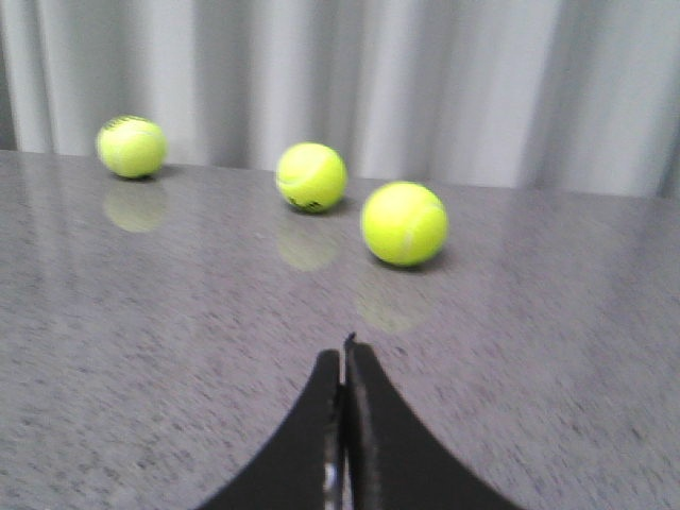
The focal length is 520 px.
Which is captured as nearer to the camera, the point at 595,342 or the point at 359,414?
the point at 359,414

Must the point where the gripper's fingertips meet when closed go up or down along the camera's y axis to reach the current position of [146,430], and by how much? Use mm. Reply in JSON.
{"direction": "down", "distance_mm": 56}

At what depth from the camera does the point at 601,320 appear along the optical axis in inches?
14.34

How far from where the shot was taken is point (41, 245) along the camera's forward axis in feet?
1.365

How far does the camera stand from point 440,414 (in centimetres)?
26.7

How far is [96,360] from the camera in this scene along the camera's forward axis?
29.0 centimetres

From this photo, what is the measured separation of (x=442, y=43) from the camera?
0.591m

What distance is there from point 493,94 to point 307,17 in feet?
0.745

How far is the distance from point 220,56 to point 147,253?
29.8cm

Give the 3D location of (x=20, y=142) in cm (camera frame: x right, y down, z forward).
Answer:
(-38.9, -12.3, 65.1)

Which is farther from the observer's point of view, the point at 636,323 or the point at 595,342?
the point at 636,323

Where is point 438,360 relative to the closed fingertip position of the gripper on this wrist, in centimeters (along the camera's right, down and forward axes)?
(5.7, 3.8, 19.3)

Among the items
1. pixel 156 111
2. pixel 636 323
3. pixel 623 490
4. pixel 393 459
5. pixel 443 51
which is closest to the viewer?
pixel 393 459

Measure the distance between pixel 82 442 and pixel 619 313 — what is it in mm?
345

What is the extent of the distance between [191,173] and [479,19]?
0.366 m

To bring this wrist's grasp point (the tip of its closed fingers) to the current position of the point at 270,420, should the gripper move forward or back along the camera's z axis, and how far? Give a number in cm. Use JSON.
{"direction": "forward", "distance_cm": 14.0}

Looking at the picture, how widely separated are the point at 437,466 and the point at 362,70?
0.588 meters

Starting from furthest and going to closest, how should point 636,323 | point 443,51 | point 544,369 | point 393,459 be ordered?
1. point 443,51
2. point 636,323
3. point 544,369
4. point 393,459

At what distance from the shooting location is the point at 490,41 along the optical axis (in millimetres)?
583

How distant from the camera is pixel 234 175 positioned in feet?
2.022

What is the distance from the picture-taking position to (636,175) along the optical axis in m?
0.627

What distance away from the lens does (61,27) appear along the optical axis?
23.07 inches

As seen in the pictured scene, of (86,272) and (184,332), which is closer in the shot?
(184,332)

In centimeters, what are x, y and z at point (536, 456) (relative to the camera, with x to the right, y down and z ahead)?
(9.3, 10.0, 24.6)

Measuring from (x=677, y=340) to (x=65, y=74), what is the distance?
25.63 inches

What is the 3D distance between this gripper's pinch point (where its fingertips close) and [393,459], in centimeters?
4.5

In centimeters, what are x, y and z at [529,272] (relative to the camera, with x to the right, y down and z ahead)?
(15.6, 2.4, 42.6)
